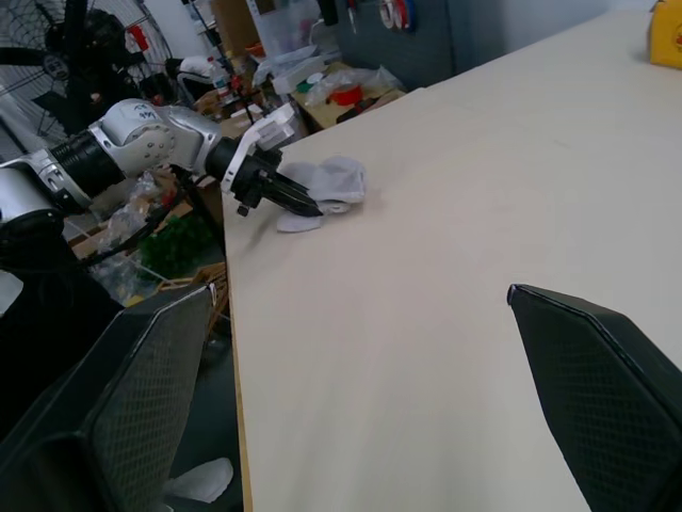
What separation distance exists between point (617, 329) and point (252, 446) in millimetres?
265

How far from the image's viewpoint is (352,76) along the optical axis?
115.0cm

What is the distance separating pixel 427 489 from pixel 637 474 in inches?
7.09

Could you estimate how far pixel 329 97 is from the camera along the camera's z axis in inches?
46.72

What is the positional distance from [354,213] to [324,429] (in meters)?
0.26

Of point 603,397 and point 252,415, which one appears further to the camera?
point 252,415

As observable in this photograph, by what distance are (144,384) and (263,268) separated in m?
0.39

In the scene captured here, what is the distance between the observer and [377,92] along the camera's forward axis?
3.567 feet

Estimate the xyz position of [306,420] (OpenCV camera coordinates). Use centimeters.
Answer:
(-2.1, 11.5, 28.1)

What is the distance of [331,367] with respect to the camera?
0.31m

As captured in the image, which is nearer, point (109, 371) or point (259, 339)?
point (109, 371)

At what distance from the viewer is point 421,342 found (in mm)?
295

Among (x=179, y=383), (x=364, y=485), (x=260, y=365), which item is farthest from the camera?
(x=260, y=365)

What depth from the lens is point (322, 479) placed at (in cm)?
24.2

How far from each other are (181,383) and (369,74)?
3.835ft

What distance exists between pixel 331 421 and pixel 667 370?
0.24 meters

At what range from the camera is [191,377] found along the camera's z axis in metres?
0.09

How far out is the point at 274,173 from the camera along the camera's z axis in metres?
0.46

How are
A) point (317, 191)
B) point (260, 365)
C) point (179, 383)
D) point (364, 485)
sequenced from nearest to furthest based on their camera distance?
point (179, 383), point (364, 485), point (260, 365), point (317, 191)

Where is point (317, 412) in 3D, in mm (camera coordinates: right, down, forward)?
(-14, 110, 283)

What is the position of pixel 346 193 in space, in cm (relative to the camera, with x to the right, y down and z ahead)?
(1.0, -6.4, 46.3)

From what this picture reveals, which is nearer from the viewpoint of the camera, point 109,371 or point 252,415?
point 109,371

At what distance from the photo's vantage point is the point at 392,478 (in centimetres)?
22.8
